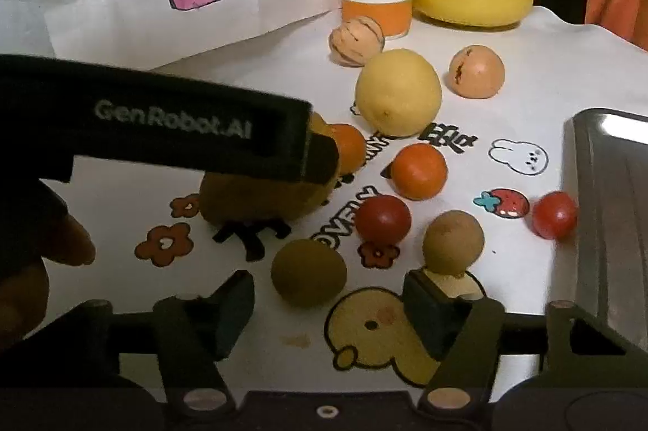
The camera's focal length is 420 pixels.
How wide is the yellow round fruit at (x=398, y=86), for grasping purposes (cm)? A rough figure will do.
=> About 5 cm
